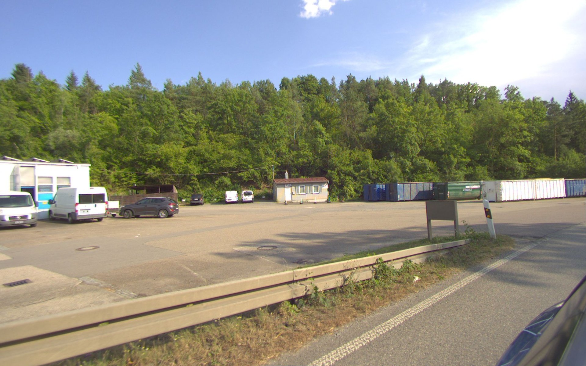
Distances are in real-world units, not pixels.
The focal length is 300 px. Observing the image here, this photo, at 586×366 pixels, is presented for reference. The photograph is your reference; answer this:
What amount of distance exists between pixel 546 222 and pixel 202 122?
5933 cm

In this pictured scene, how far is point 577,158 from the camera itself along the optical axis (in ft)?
181

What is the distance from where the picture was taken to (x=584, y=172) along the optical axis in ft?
163

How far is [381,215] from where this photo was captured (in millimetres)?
21010

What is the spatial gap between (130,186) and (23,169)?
21.3 metres

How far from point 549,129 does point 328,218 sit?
62.7 metres

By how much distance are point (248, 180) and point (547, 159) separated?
2298 inches

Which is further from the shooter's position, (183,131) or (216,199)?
(183,131)

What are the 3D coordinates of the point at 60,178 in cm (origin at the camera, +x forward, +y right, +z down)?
(2474, -1868, -5)

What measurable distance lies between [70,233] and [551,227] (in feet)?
66.7

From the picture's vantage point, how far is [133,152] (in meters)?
53.1

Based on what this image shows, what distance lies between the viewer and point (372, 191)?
4548 cm

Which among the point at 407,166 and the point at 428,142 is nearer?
the point at 407,166

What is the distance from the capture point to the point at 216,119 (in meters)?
63.2

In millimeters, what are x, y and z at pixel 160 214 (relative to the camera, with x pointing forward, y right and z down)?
(23856, -10165, 2652)

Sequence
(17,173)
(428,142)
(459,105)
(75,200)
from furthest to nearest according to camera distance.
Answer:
1. (459,105)
2. (428,142)
3. (17,173)
4. (75,200)

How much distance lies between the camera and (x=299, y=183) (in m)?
48.1

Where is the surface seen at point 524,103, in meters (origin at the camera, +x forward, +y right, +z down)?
(63.10, 49.04, -15.18)

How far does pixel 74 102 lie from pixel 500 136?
82.7 m

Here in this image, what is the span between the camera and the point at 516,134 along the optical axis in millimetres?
56597

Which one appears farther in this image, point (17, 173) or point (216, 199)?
point (216, 199)

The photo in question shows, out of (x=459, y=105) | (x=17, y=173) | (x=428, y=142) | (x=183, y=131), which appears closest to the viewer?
(x=17, y=173)

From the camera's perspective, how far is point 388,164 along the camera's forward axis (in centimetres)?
5279
